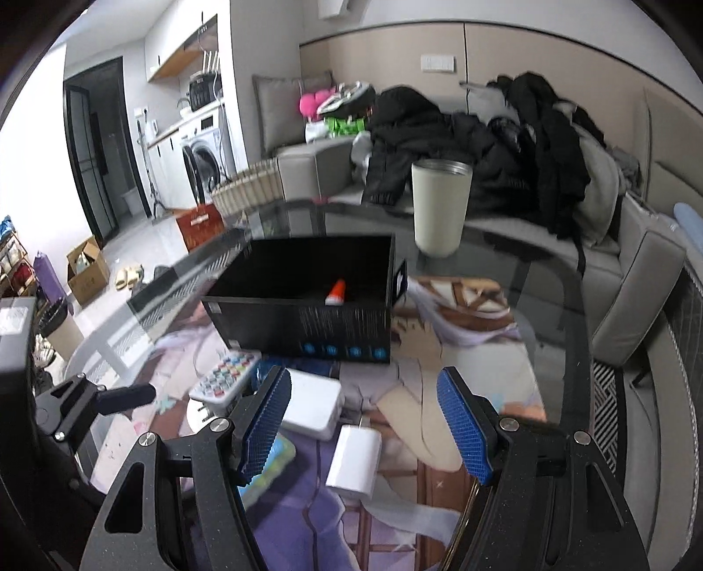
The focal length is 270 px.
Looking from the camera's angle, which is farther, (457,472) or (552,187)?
(552,187)

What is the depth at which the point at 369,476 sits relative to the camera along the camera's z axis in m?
0.14

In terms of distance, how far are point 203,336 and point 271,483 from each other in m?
0.20

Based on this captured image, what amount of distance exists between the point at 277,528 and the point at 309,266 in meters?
0.28

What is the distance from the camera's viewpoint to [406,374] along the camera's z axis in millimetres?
238

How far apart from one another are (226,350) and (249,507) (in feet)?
0.57

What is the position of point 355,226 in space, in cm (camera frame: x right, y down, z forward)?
(-1.8, -15.5, 51.9)

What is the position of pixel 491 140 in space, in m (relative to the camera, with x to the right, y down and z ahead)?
(0.396, -0.511, 0.654)

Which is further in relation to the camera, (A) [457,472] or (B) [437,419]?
(B) [437,419]

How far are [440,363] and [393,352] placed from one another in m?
0.05

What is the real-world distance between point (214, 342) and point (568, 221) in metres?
0.85

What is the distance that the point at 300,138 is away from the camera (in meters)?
1.28

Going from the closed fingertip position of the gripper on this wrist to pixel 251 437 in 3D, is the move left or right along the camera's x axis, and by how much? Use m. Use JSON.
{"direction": "left", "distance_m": 0.036}

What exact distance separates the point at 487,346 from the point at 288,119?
4.937 feet

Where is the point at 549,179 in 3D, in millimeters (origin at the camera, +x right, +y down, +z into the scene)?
(495, -334, 536)

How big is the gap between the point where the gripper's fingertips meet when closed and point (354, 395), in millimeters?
105

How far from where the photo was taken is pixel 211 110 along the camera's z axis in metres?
1.08

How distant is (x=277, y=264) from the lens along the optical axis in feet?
1.05

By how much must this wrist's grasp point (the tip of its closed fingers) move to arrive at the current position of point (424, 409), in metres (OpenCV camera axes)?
(0.049, 0.051, 0.081)

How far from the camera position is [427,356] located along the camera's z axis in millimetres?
251

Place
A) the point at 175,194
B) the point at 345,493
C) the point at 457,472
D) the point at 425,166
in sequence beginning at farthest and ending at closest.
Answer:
the point at 175,194
the point at 425,166
the point at 457,472
the point at 345,493

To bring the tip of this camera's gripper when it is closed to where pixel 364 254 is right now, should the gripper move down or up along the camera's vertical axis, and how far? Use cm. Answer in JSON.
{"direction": "up", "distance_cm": 9.4}

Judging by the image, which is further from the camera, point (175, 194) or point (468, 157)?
point (175, 194)

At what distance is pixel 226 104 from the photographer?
1035mm

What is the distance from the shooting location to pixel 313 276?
0.33 m

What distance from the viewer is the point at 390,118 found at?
0.90 metres

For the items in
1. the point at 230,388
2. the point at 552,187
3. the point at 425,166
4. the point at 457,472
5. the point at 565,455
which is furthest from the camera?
the point at 552,187
